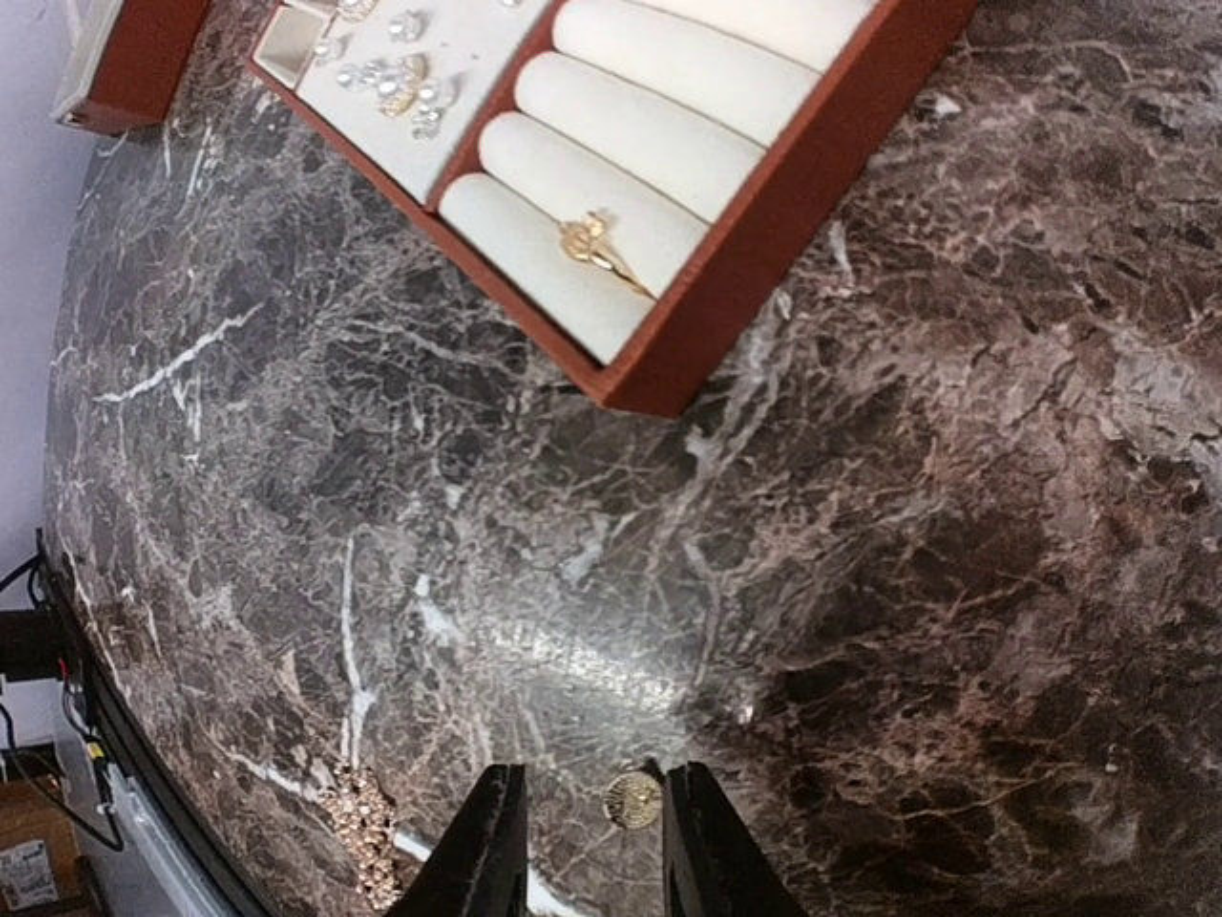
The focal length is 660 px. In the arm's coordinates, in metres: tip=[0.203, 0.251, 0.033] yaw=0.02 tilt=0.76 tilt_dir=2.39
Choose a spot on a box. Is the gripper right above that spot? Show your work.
Box: at (898, 46)
Spot straight below the gripper: (665, 746)
Error right in the picture: about 0.051 m
Error up in the picture: about 0.111 m
Picture right, in the arm's axes = (cos(yaw), sin(yaw)) = (cos(0.02), sin(0.02)) = (1.000, 0.020)
Picture up, in the arm's axes = (-sin(yaw), cos(yaw)) = (-0.020, 1.000)
Move = error right * picture right + error up * picture up = 0.051 * (1.000, 0.020) + 0.111 * (-0.020, 1.000) = (0.049, 0.112) m
Target = tip + move = (0.203, 0.251) + (0.049, 0.112) = (0.252, 0.363) m
Length of the move = sqrt(0.049^2 + 0.112^2) = 0.122 m
Lined up (within 0.02 m)? 0.122 >= 0.02, so no
